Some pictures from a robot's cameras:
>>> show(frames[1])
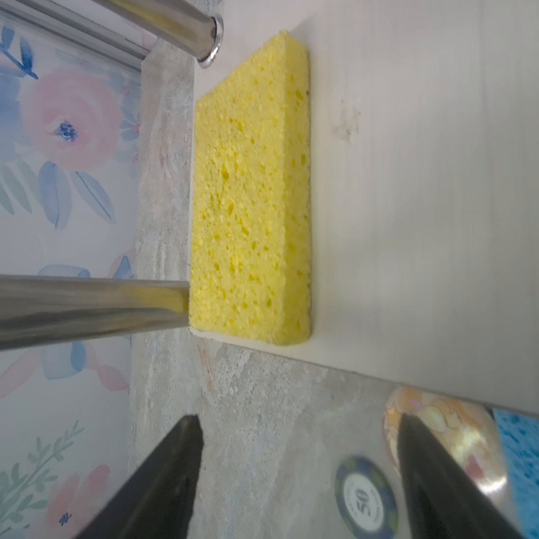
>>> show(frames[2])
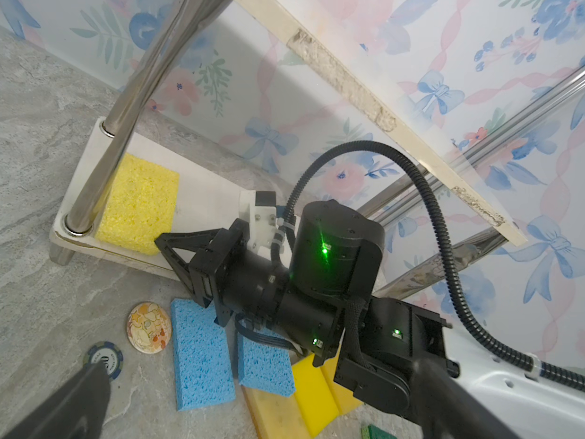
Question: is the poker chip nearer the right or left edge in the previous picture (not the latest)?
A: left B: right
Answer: B

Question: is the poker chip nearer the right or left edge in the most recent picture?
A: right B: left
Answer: B

